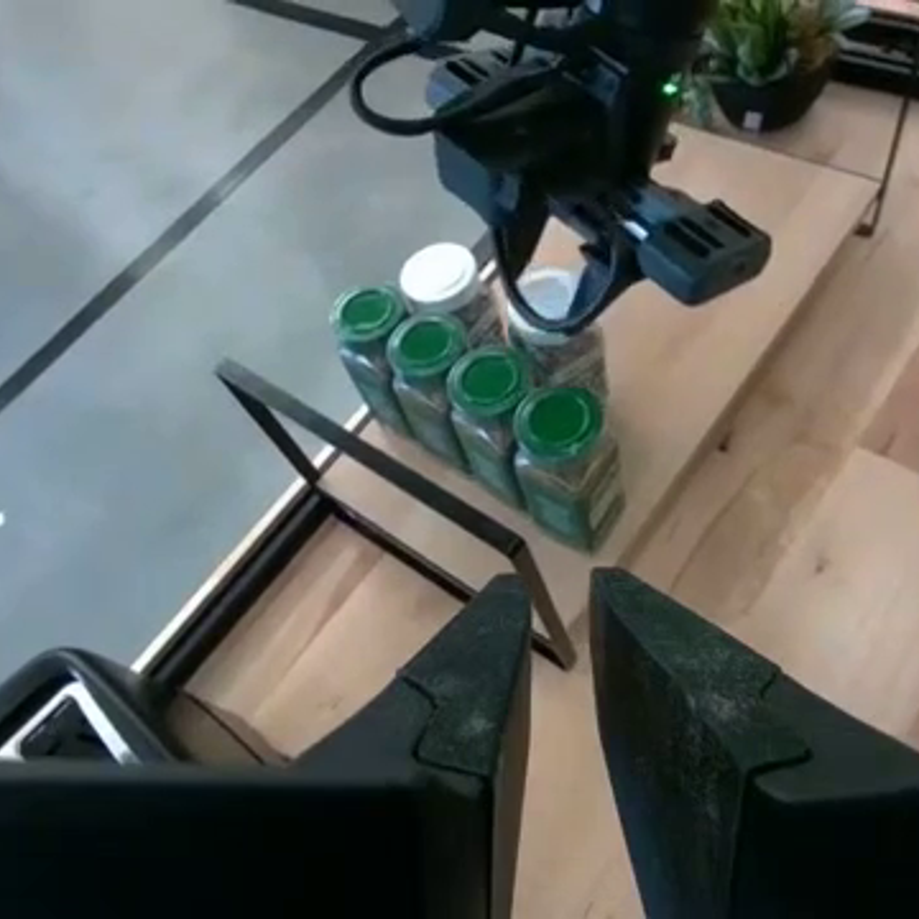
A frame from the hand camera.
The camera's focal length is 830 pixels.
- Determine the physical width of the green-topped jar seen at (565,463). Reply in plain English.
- Around 2.1 inches across.
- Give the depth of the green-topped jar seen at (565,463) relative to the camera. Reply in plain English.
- The camera is 15.6 inches from the green-topped jar seen at (565,463).
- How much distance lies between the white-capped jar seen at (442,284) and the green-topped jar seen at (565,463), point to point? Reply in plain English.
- Straight line: 5.4 inches.
